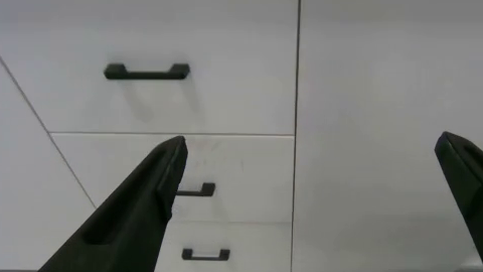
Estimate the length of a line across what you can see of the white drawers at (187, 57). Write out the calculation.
True span ≈ 35.9 cm
Edge pixels: (1, 57), (293, 57)
Apparent span = 293 − 1 = 292 px
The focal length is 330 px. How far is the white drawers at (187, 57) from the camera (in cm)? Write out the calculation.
Depth = focal length × true span ÷ apparent span = 330 × 35.9 ÷ 292 = 40.6 cm
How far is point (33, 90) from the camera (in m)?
0.437
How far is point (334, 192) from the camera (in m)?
0.568
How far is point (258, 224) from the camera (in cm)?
63.4
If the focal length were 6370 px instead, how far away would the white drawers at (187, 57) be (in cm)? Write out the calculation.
Depth = focal length × true span ÷ apparent span = 6370 × 35.9 ÷ 292 = 783.2 cm
